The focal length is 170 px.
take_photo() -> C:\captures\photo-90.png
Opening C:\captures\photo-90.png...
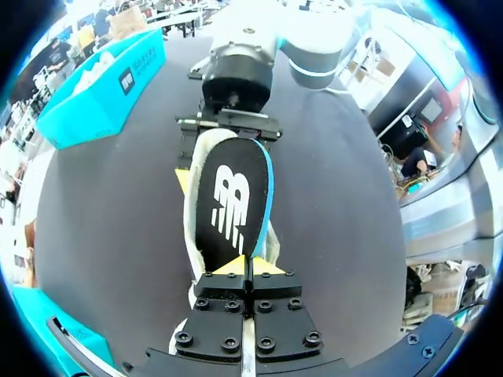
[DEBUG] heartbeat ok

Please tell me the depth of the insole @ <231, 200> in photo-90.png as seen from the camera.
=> 12.1 cm
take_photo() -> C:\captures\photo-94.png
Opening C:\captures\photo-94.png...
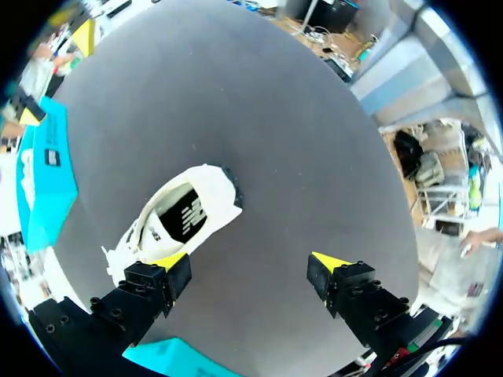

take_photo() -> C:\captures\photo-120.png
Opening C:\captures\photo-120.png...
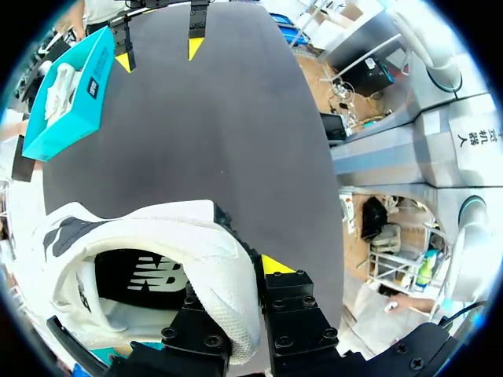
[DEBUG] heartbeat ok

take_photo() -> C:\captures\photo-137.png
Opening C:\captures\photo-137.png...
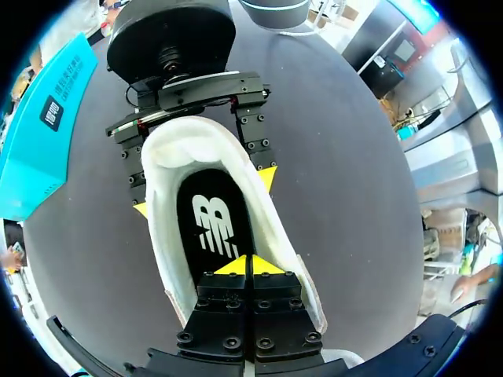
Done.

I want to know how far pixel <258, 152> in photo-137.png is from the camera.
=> 12.0 cm
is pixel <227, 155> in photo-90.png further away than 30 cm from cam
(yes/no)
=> no
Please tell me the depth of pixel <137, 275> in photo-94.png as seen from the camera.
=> 5.9 cm
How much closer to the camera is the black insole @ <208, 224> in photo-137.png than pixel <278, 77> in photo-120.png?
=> 29.2 cm
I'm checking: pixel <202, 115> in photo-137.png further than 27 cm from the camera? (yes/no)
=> no
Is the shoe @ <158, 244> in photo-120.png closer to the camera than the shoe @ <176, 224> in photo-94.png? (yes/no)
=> yes
